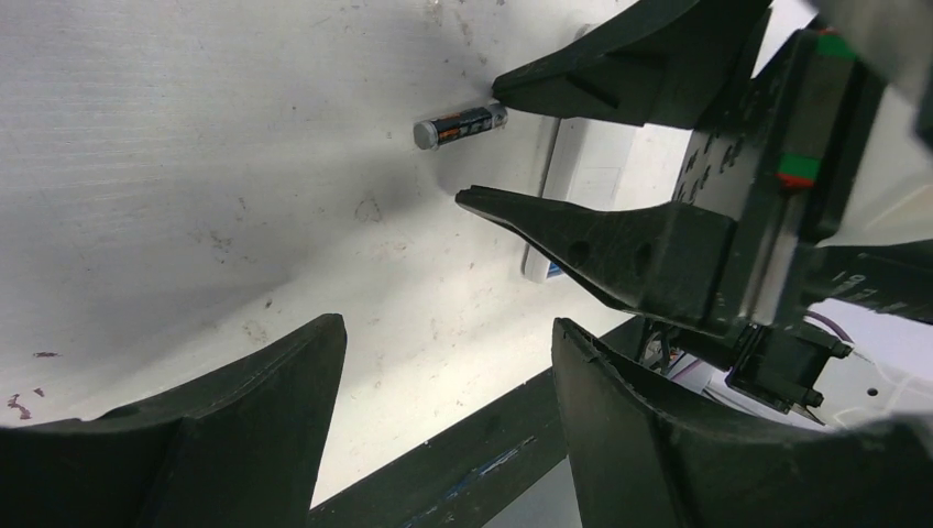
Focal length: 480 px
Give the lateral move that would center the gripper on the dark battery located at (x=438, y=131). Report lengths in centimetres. left 0.5 centimetres
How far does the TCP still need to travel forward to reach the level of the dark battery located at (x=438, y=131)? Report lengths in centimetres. approximately 6.8 centimetres
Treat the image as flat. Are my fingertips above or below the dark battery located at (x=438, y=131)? below
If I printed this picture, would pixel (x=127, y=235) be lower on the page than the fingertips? no
